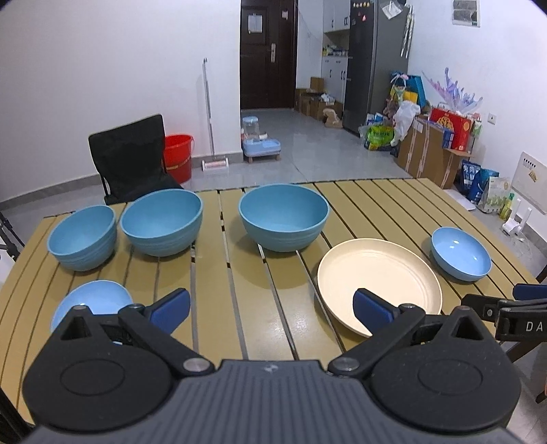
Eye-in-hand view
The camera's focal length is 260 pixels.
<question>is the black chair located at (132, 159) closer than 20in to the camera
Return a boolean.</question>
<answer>False</answer>
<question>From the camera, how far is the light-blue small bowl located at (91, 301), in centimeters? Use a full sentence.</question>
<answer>The depth of the light-blue small bowl located at (91, 301) is 30.2cm.</answer>
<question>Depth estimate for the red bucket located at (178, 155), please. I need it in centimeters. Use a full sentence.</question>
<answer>Relative to the camera, the red bucket located at (178, 155) sits at a depth of 154.2cm.</answer>
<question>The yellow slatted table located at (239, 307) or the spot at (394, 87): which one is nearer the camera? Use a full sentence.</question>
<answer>Checking the yellow slatted table located at (239, 307) against the spot at (394, 87), the one with less depth is the yellow slatted table located at (239, 307).</answer>
